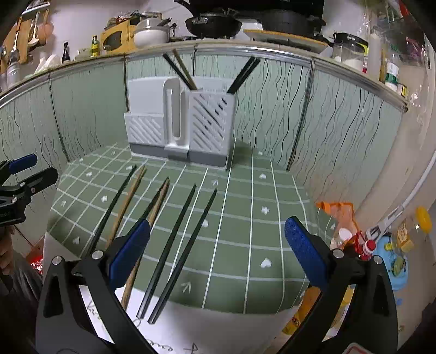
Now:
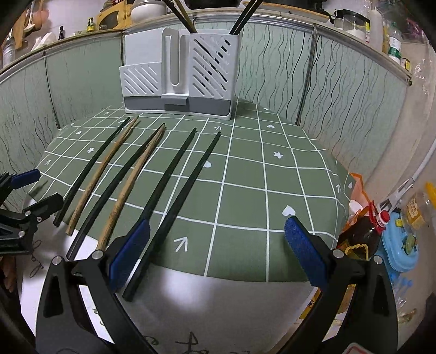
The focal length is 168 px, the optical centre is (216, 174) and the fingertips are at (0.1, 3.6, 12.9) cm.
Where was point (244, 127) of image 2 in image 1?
[238, 180]
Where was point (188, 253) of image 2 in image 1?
[191, 293]
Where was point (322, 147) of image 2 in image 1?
[307, 197]
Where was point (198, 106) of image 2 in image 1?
[197, 159]
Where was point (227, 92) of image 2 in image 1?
[223, 148]
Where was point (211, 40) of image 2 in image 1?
[210, 99]
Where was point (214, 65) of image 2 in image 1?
[212, 123]
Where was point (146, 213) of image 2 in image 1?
[160, 265]
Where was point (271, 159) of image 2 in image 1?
[258, 215]
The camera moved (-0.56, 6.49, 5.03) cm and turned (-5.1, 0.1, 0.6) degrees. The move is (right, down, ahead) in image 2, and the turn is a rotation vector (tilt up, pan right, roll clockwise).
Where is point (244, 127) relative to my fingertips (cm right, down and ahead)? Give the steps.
In image 1: (238, 180)
Lens distortion: small
Corrected for the turn = (238, 180) rotated by (5.1, -0.1, -0.6) degrees = (238, 165)
Parallax in y = 165 - 127 = 38 px
Pixels from centre = 165 - 174 = -9 px
Depth = (focal length × move down - pixels from centre × move ahead) / parallax = (168 × 6.49 - (-9) × 5.03) / 38 = (1090.32 - (-45.27)) / 38 = 1135.59 / 38 = 29.9 cm
Right of the camera ≈ 5.2 cm
Down from the camera ≈ -8.6 cm
From the fingertips = (right, down, depth) - fingertips = (5.2, -8.6, 29.9) - (0.1, 3.6, 12.9) = (5.1, -12.2, 17.0) cm
Is that point where the fingertips would close? no
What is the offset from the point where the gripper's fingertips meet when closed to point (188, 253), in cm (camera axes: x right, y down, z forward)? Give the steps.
In image 1: (191, 293)
Lens distortion: too large to triangulate
Depth by eye ≈ 12.5 cm
Right of the camera ≈ -2.3 cm
Down from the camera ≈ 6.5 cm
From the fingertips = (right, down, depth) - fingertips = (-2.3, 6.5, 12.5) - (0.1, 3.6, 12.9) = (-2.4, 2.9, -0.4) cm
Is that point where the fingertips would close? no
